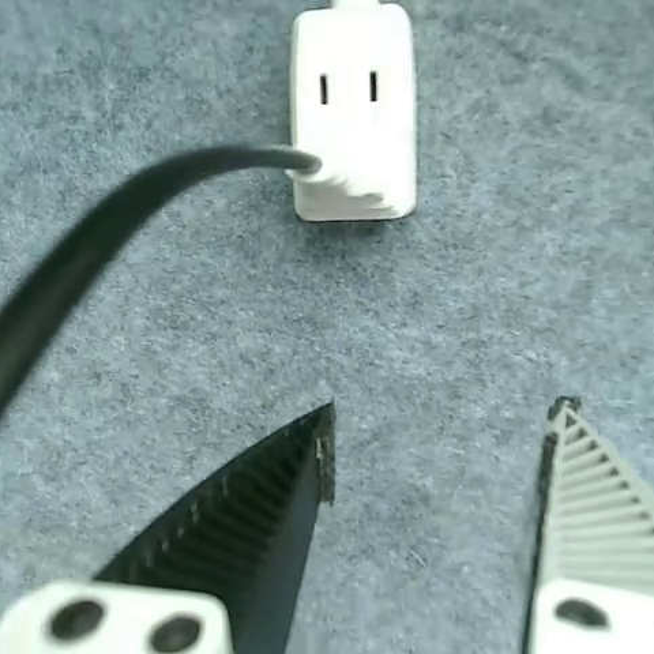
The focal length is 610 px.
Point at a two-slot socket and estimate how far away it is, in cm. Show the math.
Location: (352, 116)
Edge pixels: (290, 111), (416, 111)
Size in the image = 416 − 290 = 126 px
True size ≈ 2.9 cm
Distance = focal length × true size ÷ size in the image = 610 × 2.9 ÷ 126 = 14.0 cm
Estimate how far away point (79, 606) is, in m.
0.075
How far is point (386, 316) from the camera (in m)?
0.176
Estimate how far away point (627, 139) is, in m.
0.154
